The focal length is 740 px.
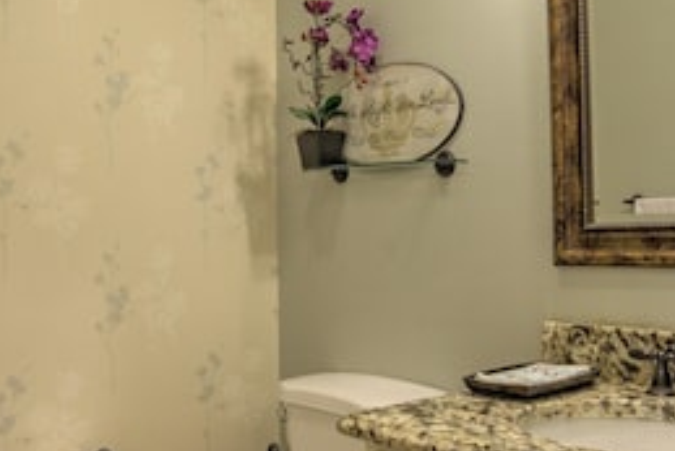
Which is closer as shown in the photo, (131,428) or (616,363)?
(616,363)

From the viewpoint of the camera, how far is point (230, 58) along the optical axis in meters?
2.11

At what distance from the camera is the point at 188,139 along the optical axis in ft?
6.55

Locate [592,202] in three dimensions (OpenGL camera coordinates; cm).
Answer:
(50, 4, -153)

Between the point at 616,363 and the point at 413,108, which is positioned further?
the point at 413,108

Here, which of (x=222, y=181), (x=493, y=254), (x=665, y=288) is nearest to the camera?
(x=665, y=288)

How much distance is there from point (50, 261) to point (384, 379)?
870 mm

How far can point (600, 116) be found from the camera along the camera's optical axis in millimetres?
1532

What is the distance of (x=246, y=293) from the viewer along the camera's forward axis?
2.12m

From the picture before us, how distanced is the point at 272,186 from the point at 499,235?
773 mm

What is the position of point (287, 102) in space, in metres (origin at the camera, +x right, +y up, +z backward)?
(-0.16, 0.36, -2.19)

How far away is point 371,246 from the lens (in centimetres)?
194

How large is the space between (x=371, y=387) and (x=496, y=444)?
762mm

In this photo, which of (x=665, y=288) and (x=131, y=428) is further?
(x=131, y=428)

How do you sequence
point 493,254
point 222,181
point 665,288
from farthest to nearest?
point 222,181 → point 493,254 → point 665,288

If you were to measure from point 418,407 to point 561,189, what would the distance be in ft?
1.93

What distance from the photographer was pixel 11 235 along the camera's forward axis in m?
1.65

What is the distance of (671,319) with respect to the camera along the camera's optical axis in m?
1.42

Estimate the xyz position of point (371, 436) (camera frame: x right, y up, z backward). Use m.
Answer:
(0.05, -0.34, -1.16)

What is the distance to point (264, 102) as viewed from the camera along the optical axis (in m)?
2.19

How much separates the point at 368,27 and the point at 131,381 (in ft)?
3.64

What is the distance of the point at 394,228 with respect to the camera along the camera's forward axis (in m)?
1.88

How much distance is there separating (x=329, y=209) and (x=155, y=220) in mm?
478
